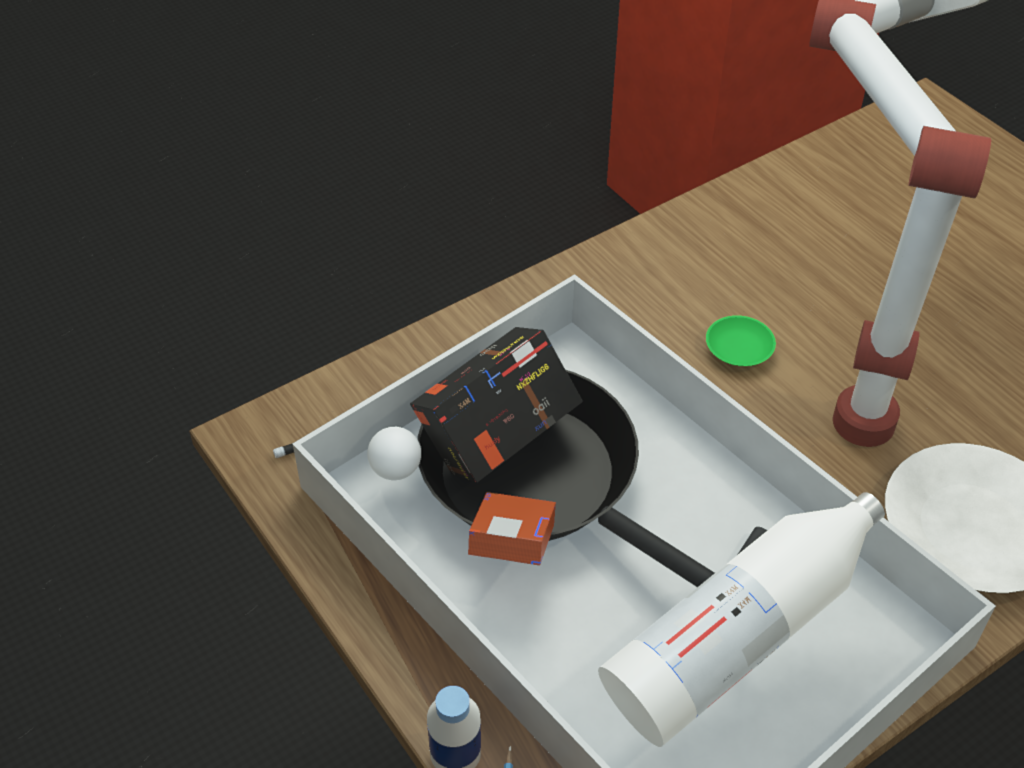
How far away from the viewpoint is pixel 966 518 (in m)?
1.447

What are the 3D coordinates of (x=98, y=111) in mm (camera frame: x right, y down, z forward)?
(-907, -598, 2959)

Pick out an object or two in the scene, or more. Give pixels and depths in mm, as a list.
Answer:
- box (496,403): 1426 mm
- bottle (454,729): 1198 mm

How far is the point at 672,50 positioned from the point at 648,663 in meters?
1.487

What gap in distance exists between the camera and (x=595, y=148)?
287.8cm

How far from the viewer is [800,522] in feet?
4.110

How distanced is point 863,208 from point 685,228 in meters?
0.243

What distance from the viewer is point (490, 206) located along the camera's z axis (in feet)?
9.026

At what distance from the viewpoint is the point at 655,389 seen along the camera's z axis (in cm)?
156.8

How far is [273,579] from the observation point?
7.044 feet

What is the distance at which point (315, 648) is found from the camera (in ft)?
6.770

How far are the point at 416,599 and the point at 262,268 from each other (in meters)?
1.403

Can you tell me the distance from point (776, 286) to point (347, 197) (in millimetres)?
1296

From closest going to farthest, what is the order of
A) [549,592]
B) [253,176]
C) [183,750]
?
[549,592]
[183,750]
[253,176]

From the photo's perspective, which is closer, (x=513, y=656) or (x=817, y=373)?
(x=513, y=656)

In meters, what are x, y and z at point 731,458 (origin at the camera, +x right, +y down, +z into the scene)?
(0.244, 0.083, 1.501)

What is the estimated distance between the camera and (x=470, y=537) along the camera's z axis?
1.324m

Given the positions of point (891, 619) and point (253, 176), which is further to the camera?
point (253, 176)
